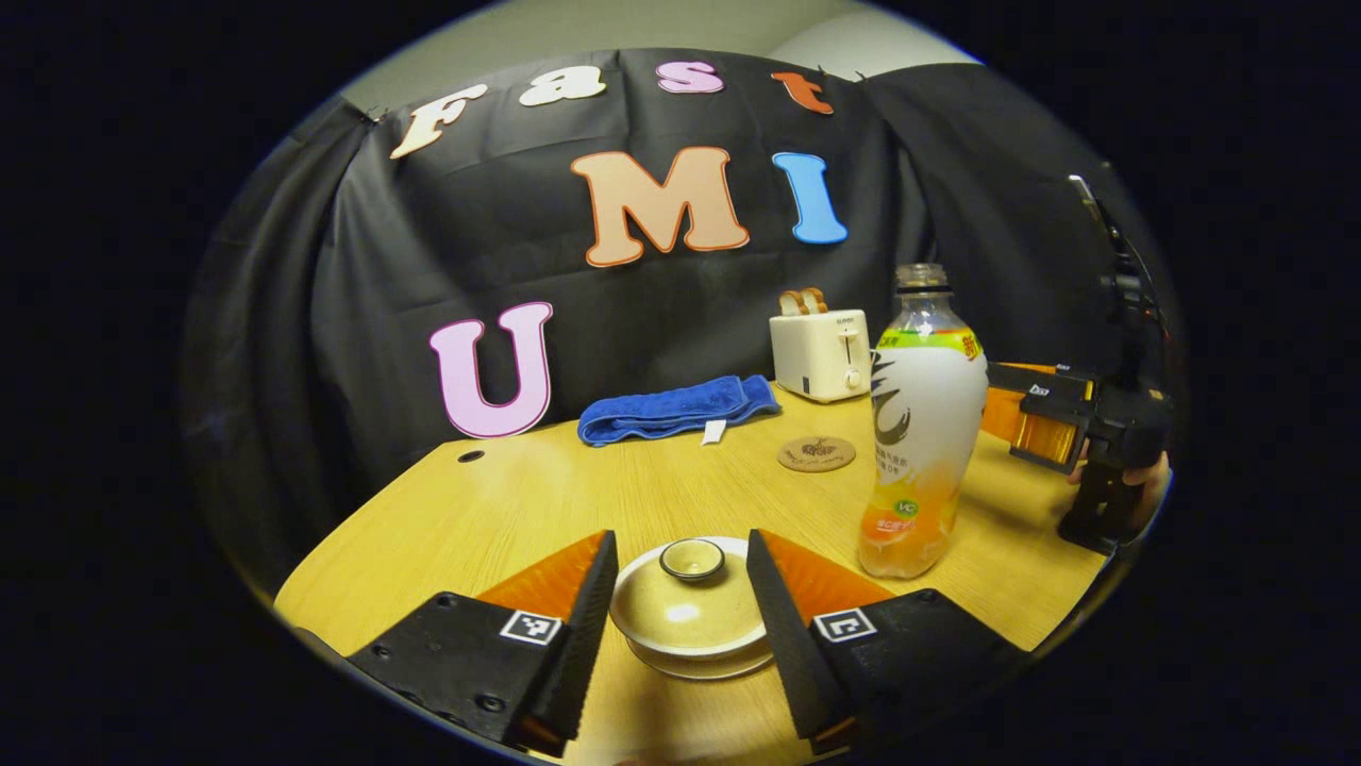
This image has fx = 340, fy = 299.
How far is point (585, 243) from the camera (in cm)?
62.2
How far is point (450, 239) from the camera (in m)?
0.554
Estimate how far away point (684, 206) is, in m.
0.636
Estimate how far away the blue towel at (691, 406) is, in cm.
59.4
